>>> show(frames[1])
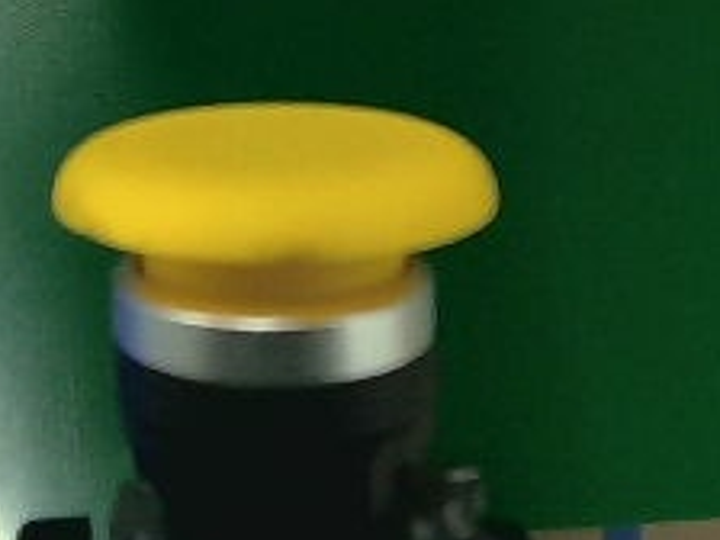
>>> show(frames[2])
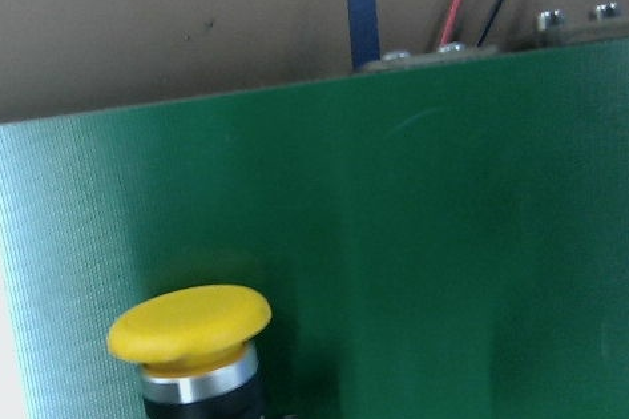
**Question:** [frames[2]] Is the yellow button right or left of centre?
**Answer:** left

